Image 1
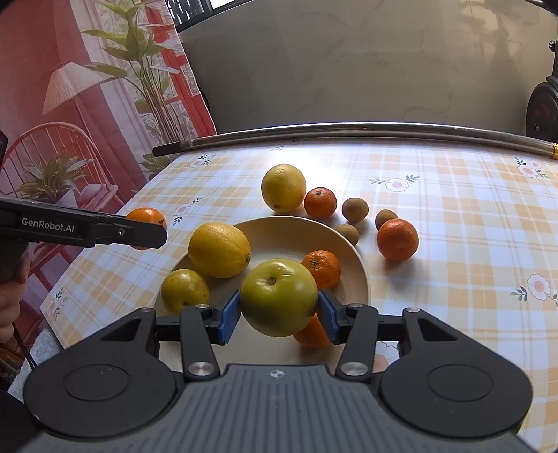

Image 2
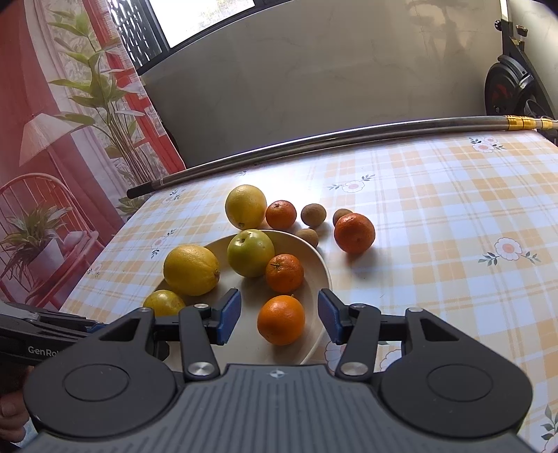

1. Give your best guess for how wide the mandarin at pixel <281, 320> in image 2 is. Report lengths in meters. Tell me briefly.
About 0.036 metres across.
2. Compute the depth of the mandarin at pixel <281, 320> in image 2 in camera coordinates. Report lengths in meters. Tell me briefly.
Depth: 0.177 metres.
